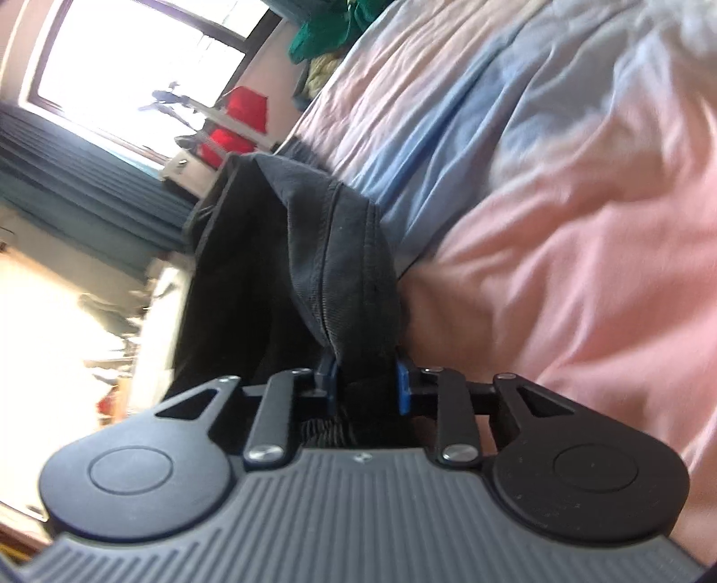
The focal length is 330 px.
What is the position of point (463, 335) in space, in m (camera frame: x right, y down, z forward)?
(0.058, 0.032, 0.193)

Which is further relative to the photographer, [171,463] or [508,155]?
[508,155]

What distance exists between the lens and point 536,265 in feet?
0.54

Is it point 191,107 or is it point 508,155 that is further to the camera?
point 191,107

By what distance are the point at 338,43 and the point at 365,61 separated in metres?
0.98

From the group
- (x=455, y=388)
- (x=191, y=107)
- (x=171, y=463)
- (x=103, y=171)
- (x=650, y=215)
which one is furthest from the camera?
(x=103, y=171)

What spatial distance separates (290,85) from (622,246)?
1.81 meters

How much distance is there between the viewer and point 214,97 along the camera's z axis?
158.1cm

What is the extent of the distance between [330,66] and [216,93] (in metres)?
0.78

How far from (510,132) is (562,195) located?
0.07m

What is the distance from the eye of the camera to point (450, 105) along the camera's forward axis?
0.881 ft

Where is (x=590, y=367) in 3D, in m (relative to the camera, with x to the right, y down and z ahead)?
(0.106, 0.040, 0.128)

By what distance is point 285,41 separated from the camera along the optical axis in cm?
138.1

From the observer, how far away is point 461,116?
256 millimetres

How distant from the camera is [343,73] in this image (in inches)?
21.09

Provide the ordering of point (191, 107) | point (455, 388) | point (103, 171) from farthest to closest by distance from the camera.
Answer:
1. point (103, 171)
2. point (191, 107)
3. point (455, 388)

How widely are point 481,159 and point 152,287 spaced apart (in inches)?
81.54

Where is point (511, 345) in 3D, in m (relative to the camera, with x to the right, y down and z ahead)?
(0.078, 0.034, 0.167)

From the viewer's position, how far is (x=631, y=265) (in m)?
0.12

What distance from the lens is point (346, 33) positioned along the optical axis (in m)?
1.16

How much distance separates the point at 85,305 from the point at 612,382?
7.918 feet

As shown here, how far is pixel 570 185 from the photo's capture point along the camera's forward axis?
160mm

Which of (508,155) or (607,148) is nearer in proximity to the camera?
(607,148)
